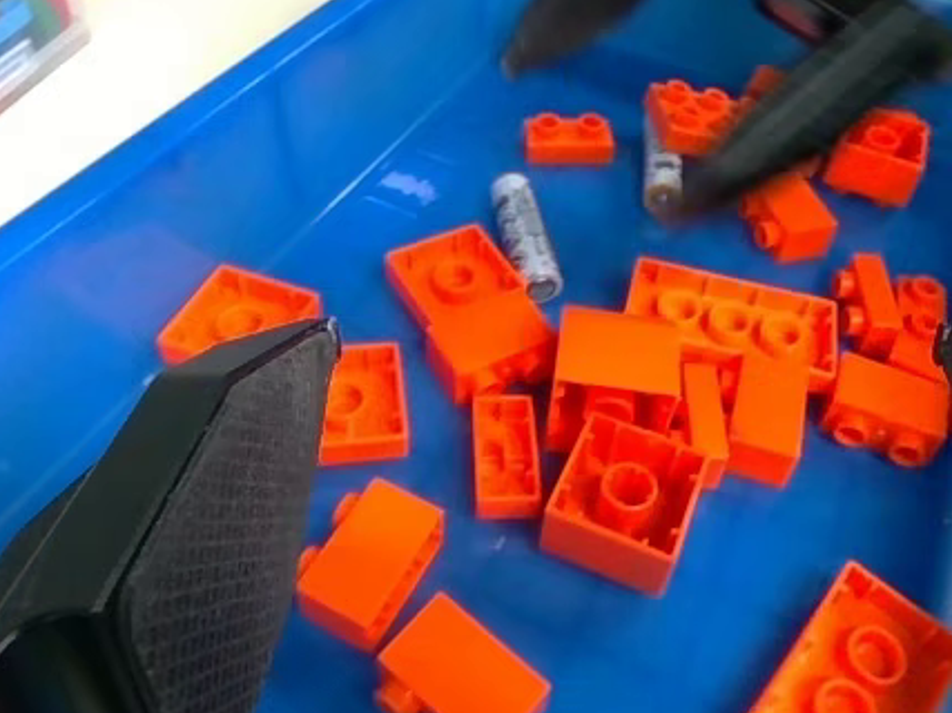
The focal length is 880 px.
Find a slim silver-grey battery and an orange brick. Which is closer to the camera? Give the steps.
Slim silver-grey battery: pixel (527, 246), depth ≈ 26.3 cm
Orange brick: pixel (364, 573), depth ≈ 18.7 cm
Comparison: 18.7 < 26.3
Answer: orange brick
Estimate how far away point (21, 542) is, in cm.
6.1
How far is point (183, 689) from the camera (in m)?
0.063
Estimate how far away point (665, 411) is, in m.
0.218
